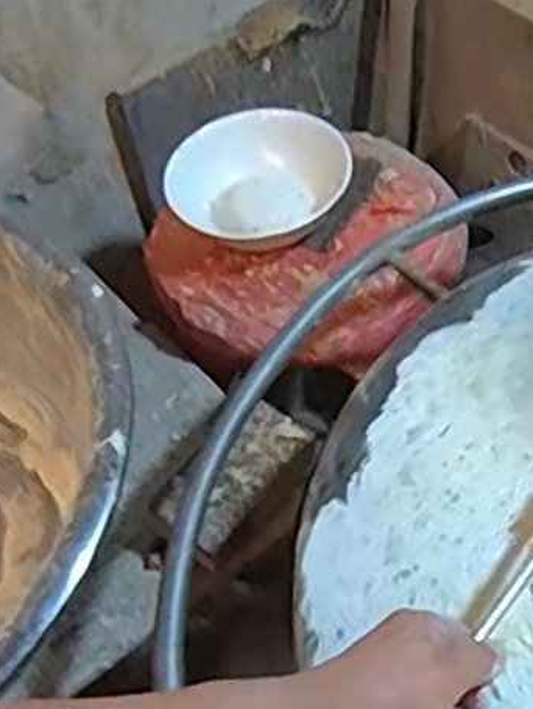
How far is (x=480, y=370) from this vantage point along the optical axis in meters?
0.69

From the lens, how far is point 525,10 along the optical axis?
3.912 feet

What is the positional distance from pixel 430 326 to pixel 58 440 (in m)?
0.41

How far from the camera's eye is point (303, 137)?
1046mm

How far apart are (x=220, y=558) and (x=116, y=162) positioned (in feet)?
1.91

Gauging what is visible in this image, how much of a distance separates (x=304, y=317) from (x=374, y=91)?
28.53 inches

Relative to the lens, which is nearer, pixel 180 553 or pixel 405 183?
pixel 180 553

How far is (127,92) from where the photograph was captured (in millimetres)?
1171

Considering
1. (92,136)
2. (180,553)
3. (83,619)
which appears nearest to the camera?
(180,553)

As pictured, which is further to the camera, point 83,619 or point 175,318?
point 175,318

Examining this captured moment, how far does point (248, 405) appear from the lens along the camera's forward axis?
0.73m

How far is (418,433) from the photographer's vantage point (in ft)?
2.15

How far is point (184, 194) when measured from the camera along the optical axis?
3.291 feet

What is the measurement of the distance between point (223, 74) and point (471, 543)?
791 mm

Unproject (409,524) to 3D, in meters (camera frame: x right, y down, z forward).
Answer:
(0.091, 0.108, 0.610)

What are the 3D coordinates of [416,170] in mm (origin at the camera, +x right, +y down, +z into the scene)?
(165, -201, 1063)

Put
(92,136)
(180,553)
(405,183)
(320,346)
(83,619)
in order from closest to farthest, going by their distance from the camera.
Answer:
(180,553), (83,619), (320,346), (405,183), (92,136)

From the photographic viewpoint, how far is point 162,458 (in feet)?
3.03

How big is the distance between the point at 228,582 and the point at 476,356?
312mm

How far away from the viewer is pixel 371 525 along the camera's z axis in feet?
2.01

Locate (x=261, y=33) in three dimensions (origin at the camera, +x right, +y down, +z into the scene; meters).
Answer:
(-0.005, -0.394, 1.221)

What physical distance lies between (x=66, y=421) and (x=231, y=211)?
0.28 metres

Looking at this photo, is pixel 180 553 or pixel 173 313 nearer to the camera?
pixel 180 553
